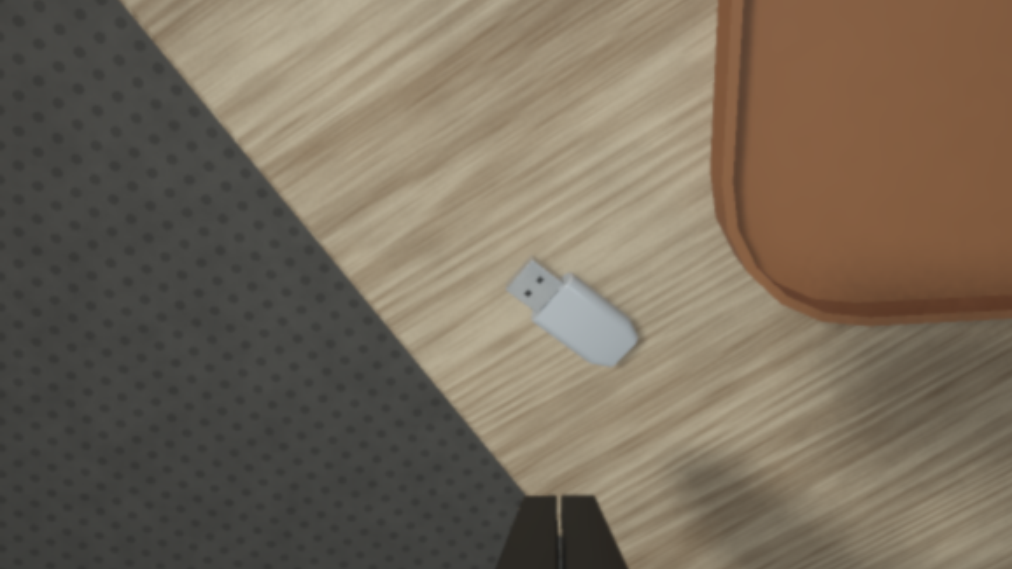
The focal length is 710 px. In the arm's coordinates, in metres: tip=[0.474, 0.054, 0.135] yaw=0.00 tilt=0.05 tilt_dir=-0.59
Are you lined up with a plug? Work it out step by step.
Plug: pixel (573, 312)
Going straight down, the gripper lands at: (542, 326)
Offset right in the picture ≈ 0.009 m
Offset up in the picture ≈ 0.008 m
Picture right, in the arm's axes = (cos(yaw), sin(yaw)) = (cos(0.00), sin(0.00)) = (1.000, 0.000)
Picture up, in the arm's axes = (-sin(yaw), cos(yaw)) = (0.000, 1.000)
Move = offset right × picture right + offset up × picture up = 0.009 × (1.000, 0.000) + 0.008 × (0.000, 1.000) = (0.009, 0.008) m
Goal = tip + move = (0.474, 0.054) + (0.009, 0.008) = (0.483, 0.062) m
Length of the move = √(0.009² + 0.008²) = 0.012 m
Lined up (within 0.02 m)? 0.012 < 0.02, so yes
